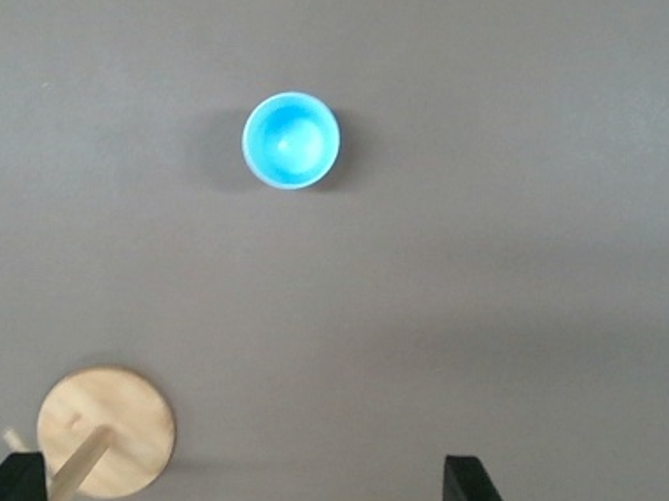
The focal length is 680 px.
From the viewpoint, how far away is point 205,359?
64.6cm

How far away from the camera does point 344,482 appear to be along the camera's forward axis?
26.14 inches

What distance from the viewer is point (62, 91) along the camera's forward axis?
2.016 feet

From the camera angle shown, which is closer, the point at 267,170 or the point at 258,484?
the point at 267,170

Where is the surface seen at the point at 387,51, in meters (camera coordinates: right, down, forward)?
(0.048, -0.181, 0.622)

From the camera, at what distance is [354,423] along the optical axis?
2.156 ft

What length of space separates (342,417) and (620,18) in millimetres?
449

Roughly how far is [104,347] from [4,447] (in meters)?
0.146

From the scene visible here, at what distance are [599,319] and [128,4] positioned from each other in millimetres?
527

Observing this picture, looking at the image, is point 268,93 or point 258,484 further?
point 258,484

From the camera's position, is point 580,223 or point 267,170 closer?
point 267,170

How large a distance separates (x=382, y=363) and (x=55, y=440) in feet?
1.065

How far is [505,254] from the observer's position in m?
0.645

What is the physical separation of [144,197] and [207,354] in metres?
0.161

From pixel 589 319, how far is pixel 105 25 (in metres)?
0.527

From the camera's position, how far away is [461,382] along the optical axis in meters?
0.656

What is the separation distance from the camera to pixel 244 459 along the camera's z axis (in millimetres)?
659

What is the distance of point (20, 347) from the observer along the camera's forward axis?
639 mm

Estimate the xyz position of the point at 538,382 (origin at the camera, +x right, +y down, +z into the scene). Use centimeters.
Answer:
(19.2, 12.5, 65.9)

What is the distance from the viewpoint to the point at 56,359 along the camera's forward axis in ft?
2.106

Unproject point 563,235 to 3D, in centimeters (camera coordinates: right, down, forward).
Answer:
(21.1, -1.4, 64.5)
